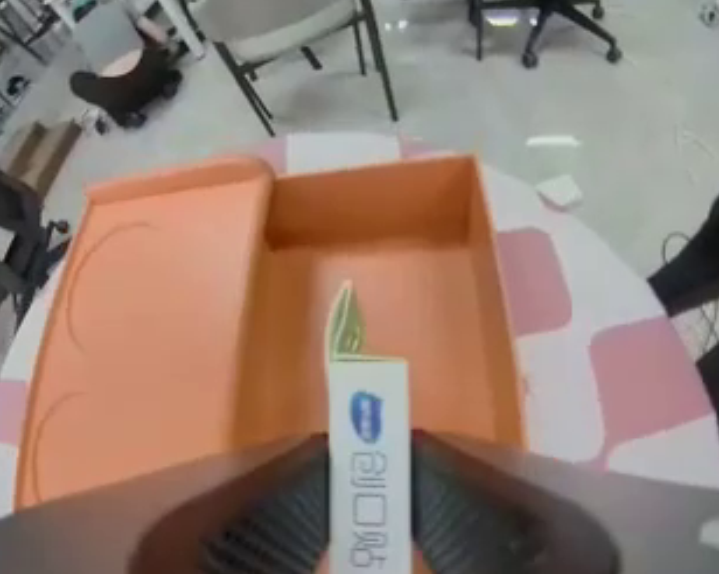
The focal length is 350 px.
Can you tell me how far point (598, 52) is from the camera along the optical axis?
44.18 inches

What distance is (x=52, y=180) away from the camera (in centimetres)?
162.2

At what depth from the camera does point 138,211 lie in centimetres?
19.0

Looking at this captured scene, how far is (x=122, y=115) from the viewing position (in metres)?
1.495

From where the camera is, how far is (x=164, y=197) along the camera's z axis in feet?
0.620

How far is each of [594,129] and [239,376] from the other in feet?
4.420

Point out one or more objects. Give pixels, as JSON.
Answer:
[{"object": "small package", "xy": [372, 491]}]

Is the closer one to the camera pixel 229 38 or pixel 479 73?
pixel 229 38

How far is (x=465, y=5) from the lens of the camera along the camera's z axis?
139.3cm

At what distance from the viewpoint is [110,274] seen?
177mm

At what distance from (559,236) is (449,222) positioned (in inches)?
2.93

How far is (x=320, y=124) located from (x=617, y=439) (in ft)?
4.410

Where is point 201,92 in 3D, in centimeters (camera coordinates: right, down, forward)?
(-81.0, -99.7, 155.7)

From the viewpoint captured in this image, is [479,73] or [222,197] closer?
[222,197]

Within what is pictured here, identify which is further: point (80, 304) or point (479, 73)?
point (479, 73)

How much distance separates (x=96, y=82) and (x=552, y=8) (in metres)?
2.048

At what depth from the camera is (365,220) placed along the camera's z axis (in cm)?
21.0

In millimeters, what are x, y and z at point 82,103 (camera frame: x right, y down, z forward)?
(-1824, -1187, 1771)
